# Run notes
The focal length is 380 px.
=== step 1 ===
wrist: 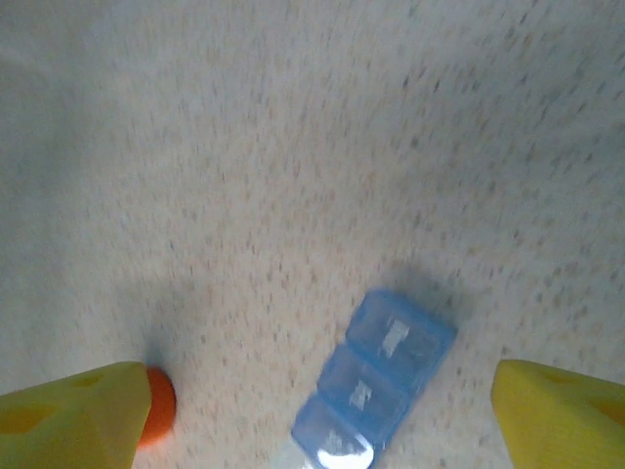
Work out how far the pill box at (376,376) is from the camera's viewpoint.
16.1 centimeters
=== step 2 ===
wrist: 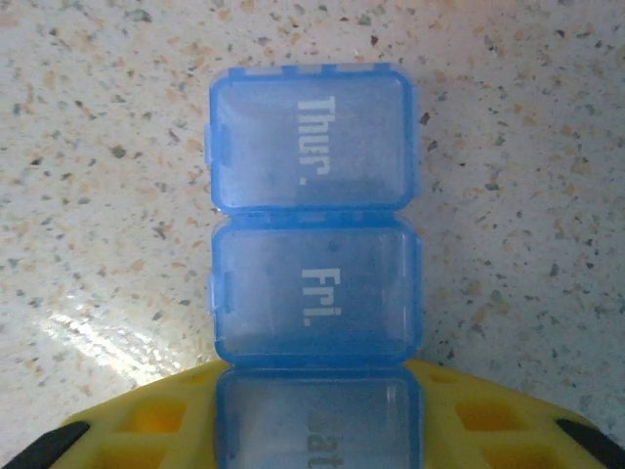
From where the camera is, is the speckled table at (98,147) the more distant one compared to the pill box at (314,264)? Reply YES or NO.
YES
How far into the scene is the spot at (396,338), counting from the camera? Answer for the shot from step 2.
7.1 centimeters
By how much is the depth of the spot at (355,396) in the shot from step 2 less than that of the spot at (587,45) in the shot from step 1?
7.6 centimeters
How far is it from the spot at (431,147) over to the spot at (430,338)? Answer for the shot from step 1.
8.7 centimeters
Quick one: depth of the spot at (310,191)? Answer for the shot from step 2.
7.1 centimeters
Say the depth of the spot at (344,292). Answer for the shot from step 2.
7.1 centimeters
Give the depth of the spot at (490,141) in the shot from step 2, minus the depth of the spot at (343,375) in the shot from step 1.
-7.3 centimeters
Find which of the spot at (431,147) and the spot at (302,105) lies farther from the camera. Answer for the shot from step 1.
the spot at (302,105)
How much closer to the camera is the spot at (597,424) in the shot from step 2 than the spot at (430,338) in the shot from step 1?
9.0 centimeters
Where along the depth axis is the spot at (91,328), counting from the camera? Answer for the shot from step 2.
10.1 centimeters
